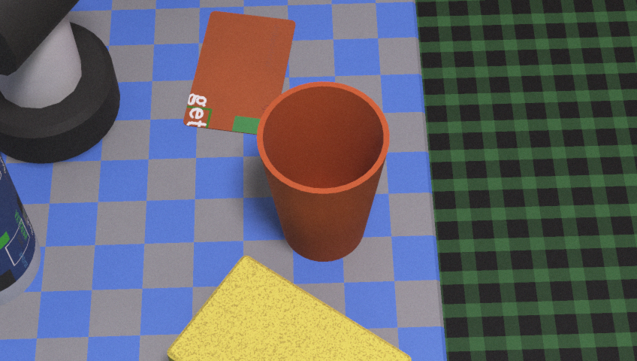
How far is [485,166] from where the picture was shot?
145.6 centimetres

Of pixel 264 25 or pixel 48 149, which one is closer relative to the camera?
pixel 48 149

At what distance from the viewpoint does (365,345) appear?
0.612m

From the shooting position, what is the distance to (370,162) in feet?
2.112

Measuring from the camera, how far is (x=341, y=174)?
2.227 feet

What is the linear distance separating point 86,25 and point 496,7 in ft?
2.973

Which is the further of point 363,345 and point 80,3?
point 80,3

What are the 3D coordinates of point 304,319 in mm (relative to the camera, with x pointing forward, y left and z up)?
(619, 7, -70)

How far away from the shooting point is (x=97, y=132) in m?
0.705

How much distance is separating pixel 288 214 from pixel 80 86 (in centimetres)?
15.3

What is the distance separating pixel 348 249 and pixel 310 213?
0.201 feet

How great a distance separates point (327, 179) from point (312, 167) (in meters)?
0.015

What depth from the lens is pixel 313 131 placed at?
65.2 centimetres

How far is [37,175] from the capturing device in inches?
27.79

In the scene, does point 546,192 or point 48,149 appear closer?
point 48,149

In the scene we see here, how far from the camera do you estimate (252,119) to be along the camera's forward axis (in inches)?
28.48

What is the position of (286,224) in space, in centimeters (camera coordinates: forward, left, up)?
(64.9, 1.7, -2.3)

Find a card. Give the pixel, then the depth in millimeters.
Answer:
(239, 71), 741 millimeters
